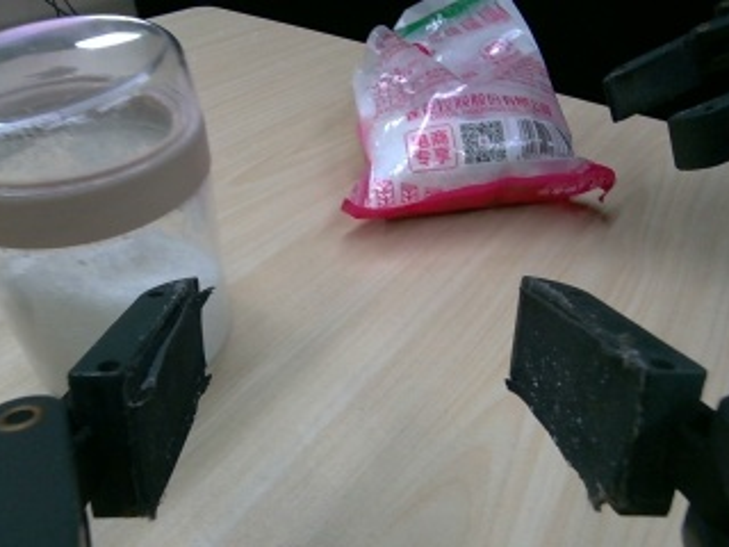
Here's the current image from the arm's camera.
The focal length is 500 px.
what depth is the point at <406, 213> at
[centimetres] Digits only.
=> 26.2
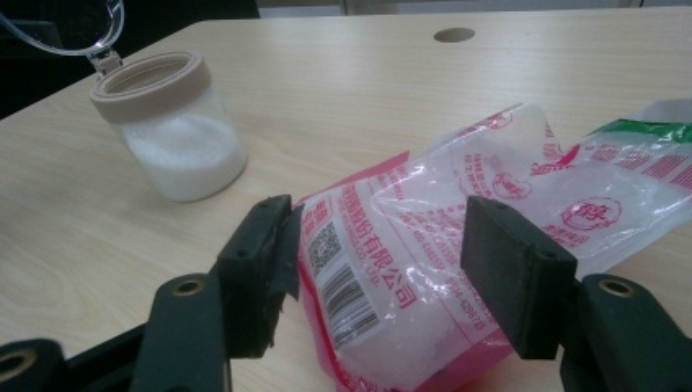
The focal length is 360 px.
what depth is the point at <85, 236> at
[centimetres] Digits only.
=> 28.1
